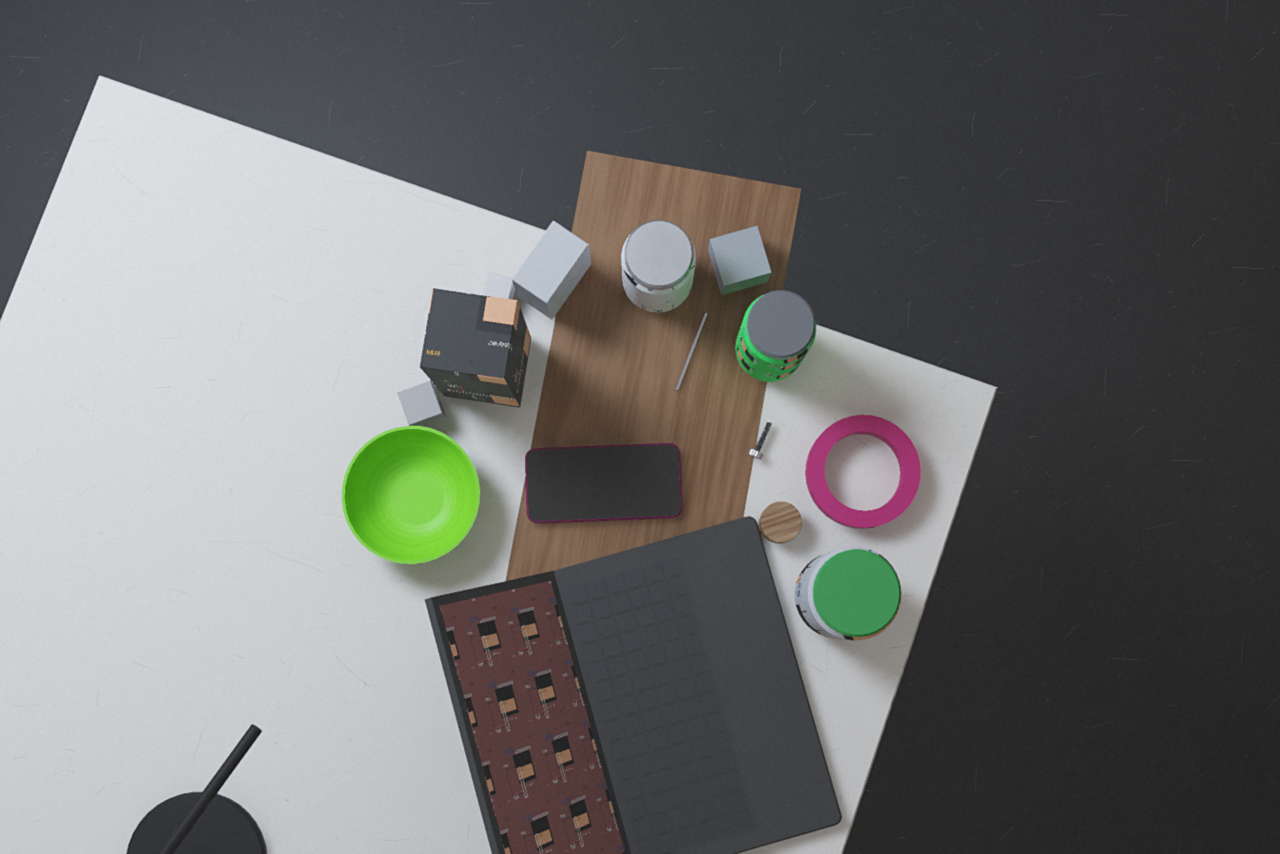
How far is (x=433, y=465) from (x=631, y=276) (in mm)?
273

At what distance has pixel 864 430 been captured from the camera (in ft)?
5.251

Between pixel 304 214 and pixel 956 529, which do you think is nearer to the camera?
pixel 304 214

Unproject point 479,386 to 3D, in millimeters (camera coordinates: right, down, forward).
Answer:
(-145, -37, 1509)

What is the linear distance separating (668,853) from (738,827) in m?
0.070

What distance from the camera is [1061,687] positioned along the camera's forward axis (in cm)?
232.4

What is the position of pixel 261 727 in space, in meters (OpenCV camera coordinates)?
(-0.361, 0.287, 1.591)

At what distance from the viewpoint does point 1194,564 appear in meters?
2.344

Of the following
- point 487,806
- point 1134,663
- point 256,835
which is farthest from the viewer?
point 1134,663

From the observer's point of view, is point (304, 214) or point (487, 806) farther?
point (304, 214)

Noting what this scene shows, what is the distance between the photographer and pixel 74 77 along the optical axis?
2.424 m

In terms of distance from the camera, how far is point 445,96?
242.1 cm

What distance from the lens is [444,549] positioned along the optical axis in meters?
1.570

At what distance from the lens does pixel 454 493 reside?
5.283ft

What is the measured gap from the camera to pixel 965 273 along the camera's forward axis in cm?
239.2

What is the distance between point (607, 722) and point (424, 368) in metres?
0.391

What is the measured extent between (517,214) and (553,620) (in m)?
0.967
